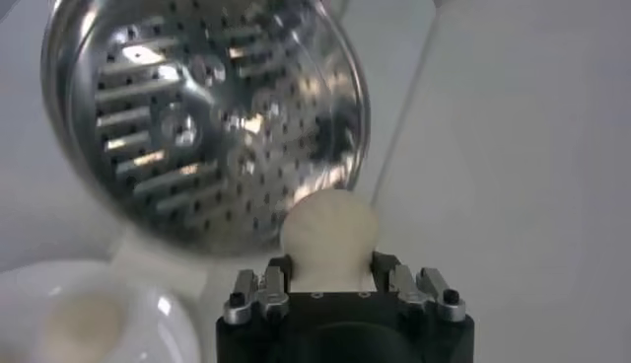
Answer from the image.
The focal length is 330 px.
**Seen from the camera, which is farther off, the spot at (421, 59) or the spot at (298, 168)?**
the spot at (421, 59)

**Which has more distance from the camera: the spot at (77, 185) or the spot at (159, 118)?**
the spot at (77, 185)

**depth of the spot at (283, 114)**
397 mm

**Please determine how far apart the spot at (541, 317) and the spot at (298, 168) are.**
323 mm

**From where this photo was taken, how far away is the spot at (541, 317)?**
357 mm

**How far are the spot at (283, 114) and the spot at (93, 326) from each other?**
355 mm

